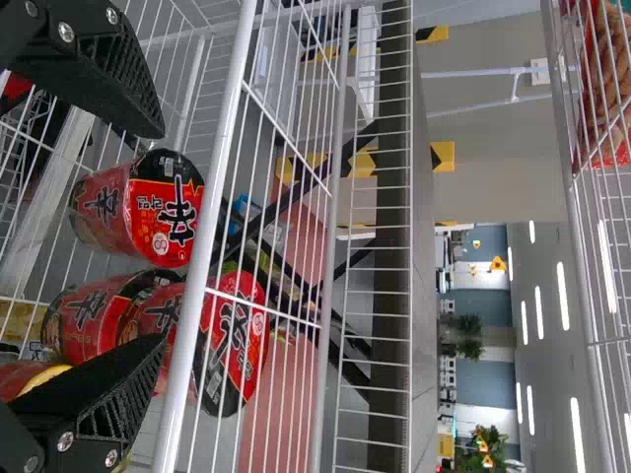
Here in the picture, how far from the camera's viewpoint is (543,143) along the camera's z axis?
4.673 feet

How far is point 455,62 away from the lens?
5.448 feet

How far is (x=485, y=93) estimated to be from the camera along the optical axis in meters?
1.563

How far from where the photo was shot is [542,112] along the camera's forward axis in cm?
145.7

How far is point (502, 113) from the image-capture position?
1.512 meters

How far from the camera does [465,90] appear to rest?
1.599 m

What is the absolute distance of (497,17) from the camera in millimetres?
1687
